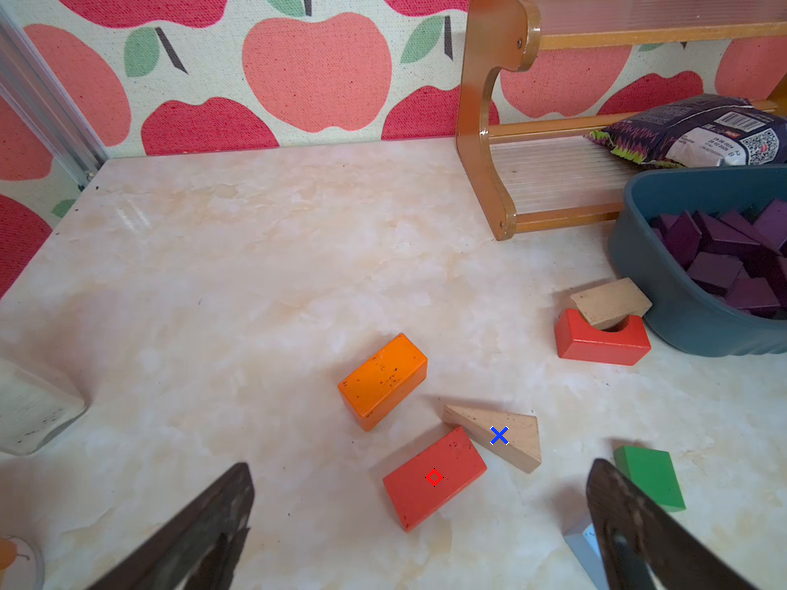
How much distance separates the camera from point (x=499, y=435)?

206 millimetres

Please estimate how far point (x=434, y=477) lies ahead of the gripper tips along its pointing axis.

70 millimetres

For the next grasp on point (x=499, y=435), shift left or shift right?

Right

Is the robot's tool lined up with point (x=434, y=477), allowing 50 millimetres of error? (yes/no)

No

